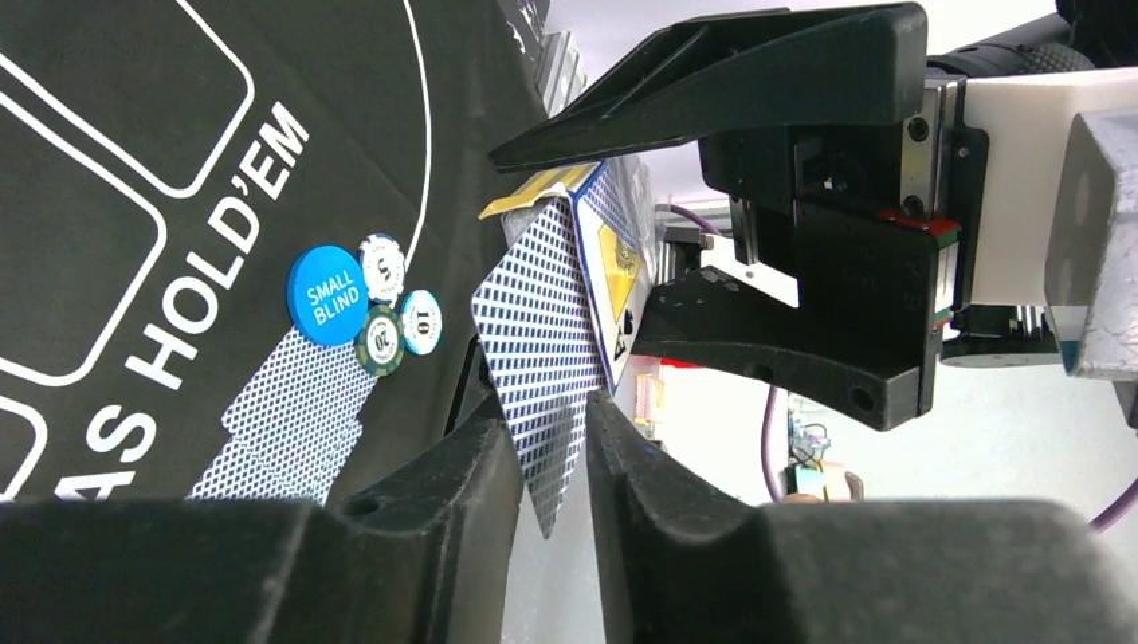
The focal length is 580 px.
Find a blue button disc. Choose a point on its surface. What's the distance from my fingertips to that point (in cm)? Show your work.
Where the fingertips would meet: pixel (549, 396), depth ≈ 14.9 cm
Blue button disc: pixel (325, 278), depth ≈ 28.3 cm
Ahead = object depth - fingertip depth = 28.3 - 14.9 = 13.4 cm
Right of the fingertips ≈ -11.2 cm
Down from the fingertips ≈ -4.2 cm
Total distance = sqrt(ahead^2 + right^2 + down^2) = sqrt(13.4^2 + (-11.2)^2 + (-4.2)^2) = 18.0 cm
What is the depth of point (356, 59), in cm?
31.3
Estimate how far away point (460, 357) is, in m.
0.41
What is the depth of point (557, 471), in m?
0.14
